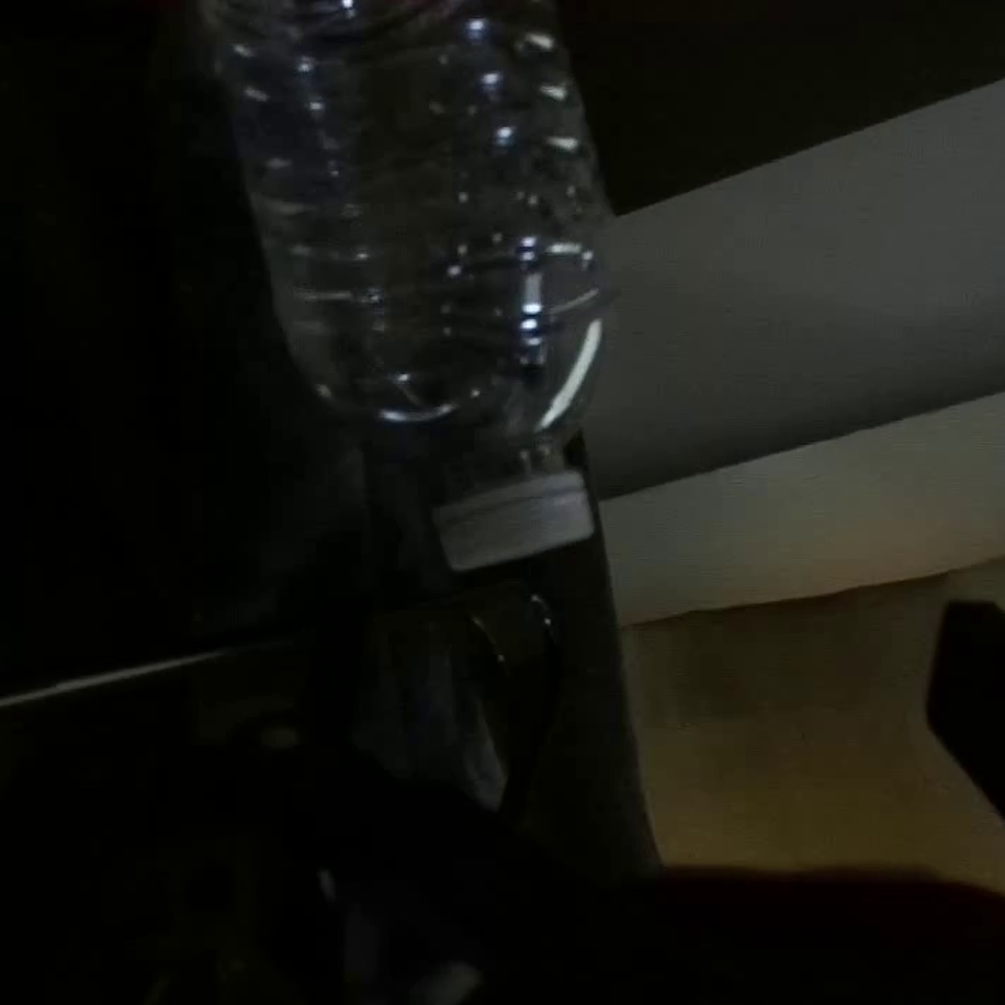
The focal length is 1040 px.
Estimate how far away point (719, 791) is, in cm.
71.5
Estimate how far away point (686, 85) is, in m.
0.474
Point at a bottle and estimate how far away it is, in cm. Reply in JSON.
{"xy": [429, 206], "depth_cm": 18.6}
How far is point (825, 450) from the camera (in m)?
0.768
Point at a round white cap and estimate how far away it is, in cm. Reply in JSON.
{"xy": [524, 517], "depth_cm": 18.2}
